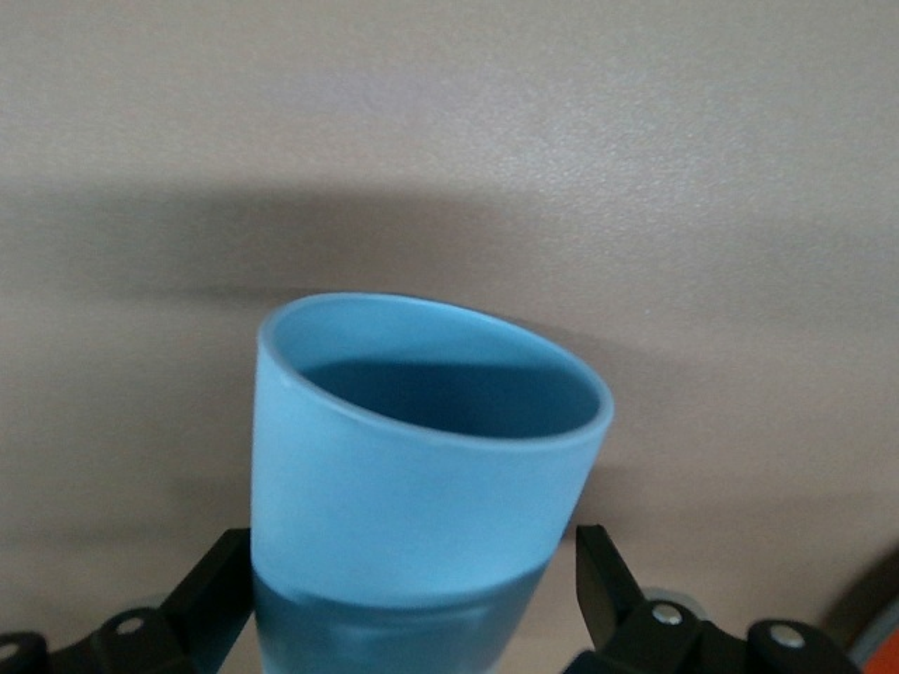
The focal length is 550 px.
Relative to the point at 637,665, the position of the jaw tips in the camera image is higher.
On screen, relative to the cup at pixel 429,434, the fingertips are lower.
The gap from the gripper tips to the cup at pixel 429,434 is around 0.082 metres.
